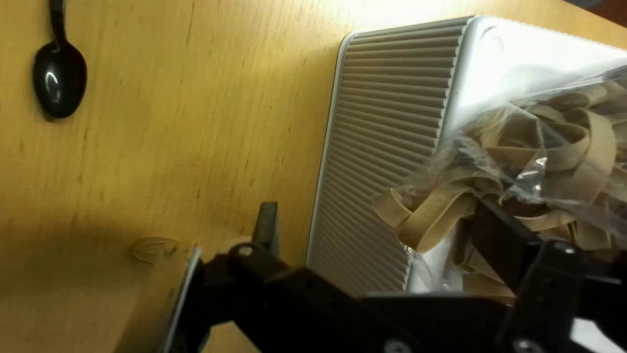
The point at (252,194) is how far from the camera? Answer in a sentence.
Along the camera's viewing axis, the point at (252,194) is 0.350 m out.
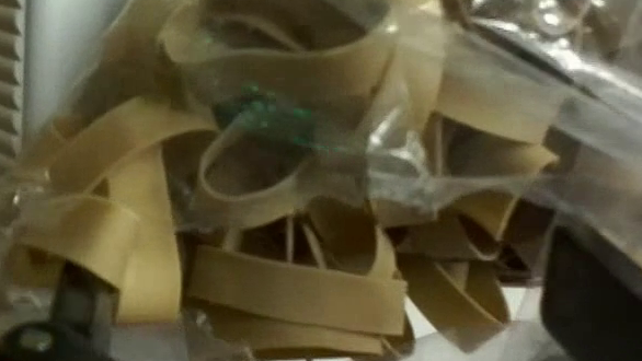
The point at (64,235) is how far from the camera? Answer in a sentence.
Along the camera's viewing axis, the point at (64,235) is 0.138 m out.
